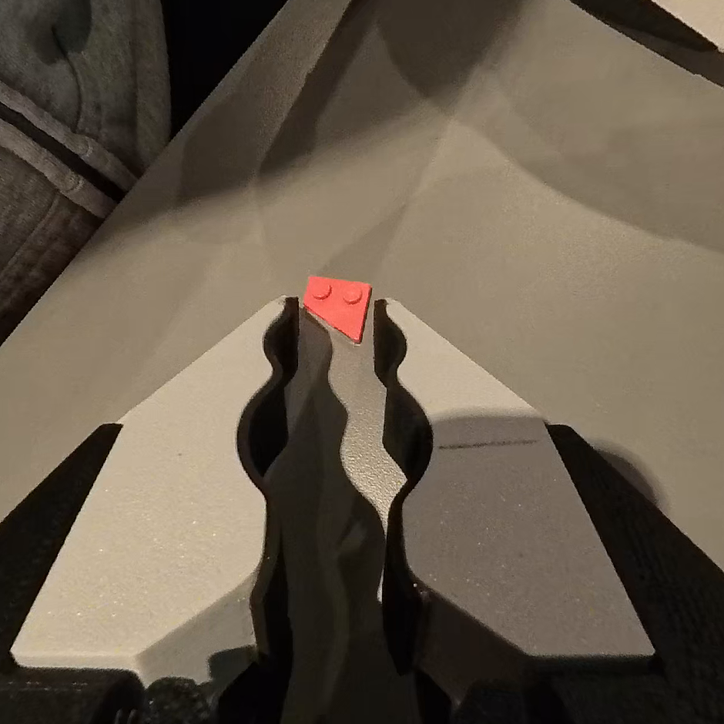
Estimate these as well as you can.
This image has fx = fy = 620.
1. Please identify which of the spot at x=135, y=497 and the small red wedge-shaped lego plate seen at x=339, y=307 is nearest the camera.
the spot at x=135, y=497
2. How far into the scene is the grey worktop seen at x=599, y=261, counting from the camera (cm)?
15.6 cm
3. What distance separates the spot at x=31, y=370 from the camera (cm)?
16.0 cm
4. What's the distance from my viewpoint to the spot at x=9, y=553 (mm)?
74 mm
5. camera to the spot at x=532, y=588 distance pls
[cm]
7.2 cm
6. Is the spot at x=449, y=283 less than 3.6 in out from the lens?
no
